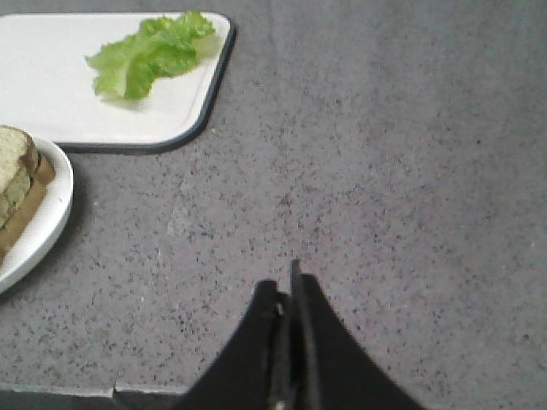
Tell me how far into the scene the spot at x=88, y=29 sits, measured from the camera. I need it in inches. 22.0 inches
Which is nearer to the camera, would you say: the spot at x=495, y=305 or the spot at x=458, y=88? The spot at x=495, y=305
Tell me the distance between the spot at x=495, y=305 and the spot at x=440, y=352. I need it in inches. 1.9 inches
